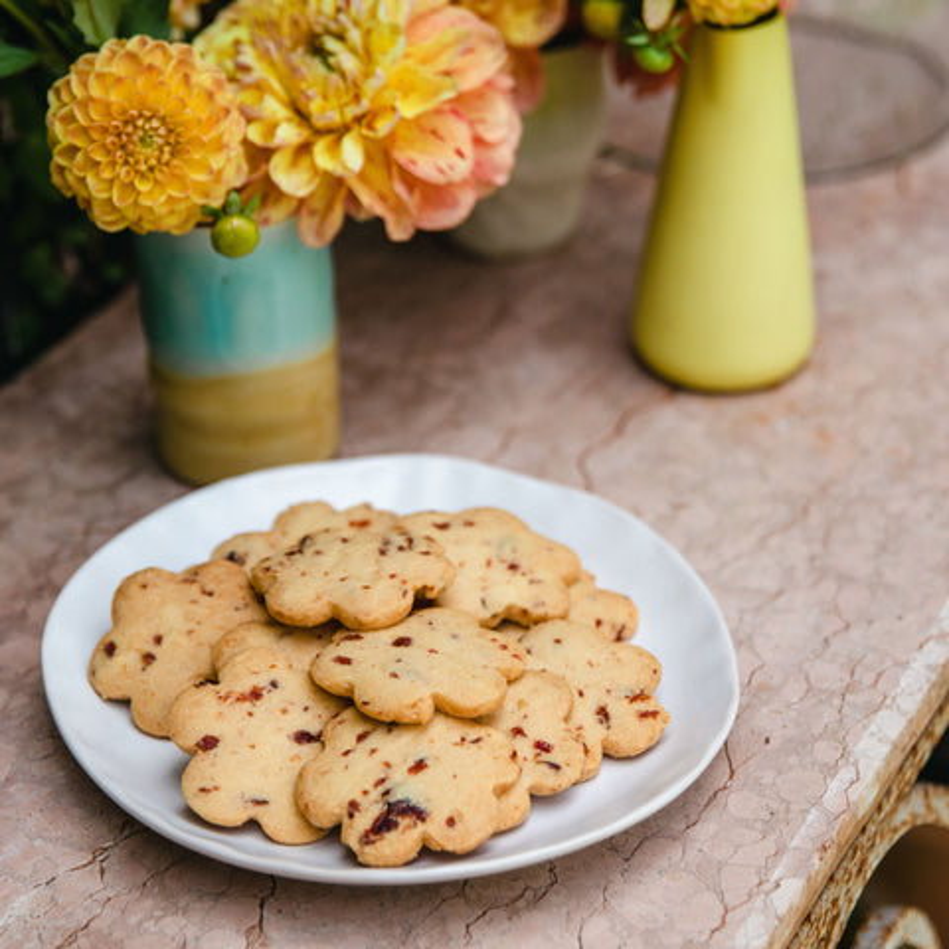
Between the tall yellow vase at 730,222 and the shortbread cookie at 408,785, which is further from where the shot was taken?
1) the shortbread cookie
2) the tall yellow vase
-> 2)
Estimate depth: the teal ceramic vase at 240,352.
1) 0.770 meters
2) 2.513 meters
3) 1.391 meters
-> 1)
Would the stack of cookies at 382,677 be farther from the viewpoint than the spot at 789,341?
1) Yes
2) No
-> 2)
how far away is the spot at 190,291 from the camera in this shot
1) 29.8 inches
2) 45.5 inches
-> 1)
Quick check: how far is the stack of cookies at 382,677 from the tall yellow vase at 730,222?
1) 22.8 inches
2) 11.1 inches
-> 2)
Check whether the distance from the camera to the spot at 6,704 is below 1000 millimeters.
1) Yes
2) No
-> 1)
